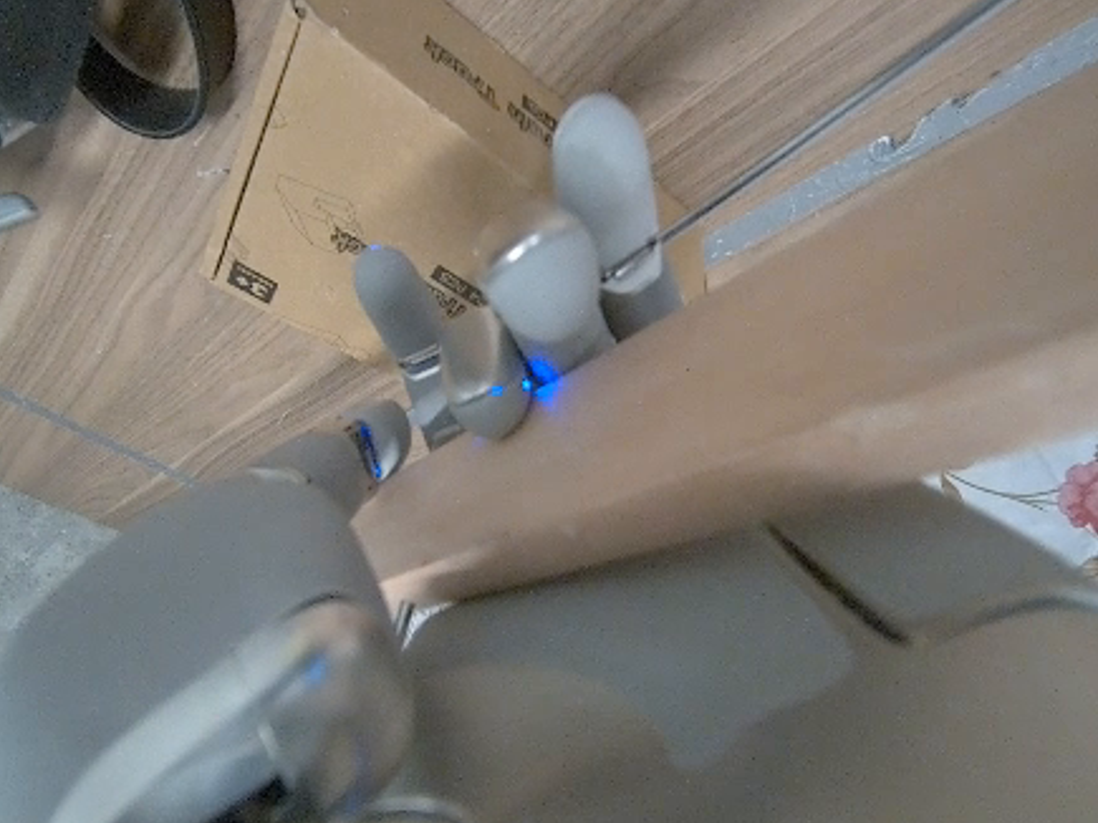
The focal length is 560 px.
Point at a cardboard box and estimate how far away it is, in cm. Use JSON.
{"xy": [397, 145], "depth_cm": 21.1}
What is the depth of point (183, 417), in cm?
50.3
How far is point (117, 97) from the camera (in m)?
0.264
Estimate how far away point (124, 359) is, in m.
0.446
